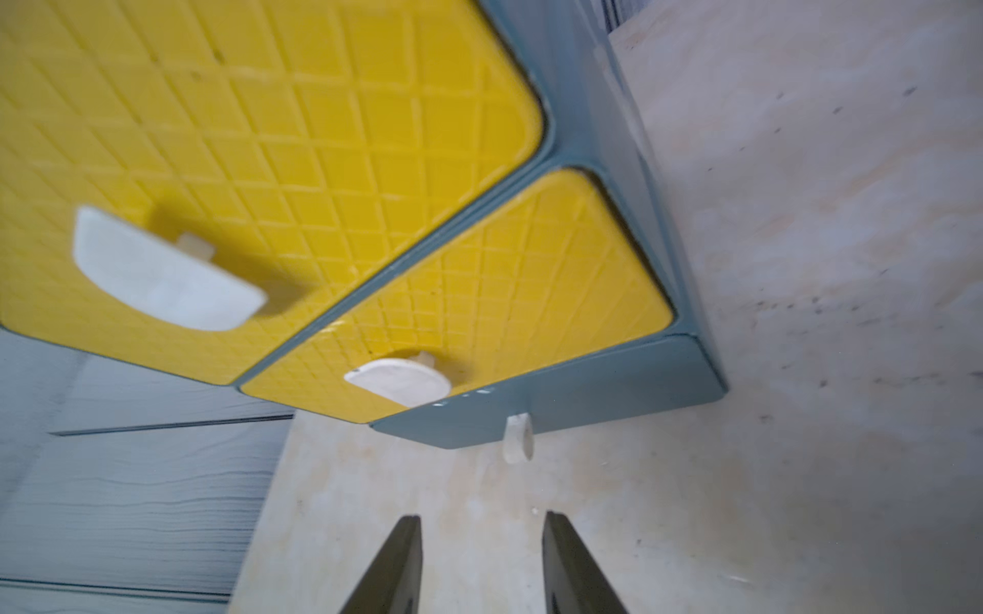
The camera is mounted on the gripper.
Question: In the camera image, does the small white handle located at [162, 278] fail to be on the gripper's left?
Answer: no

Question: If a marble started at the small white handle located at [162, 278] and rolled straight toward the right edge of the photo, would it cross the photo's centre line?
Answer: yes

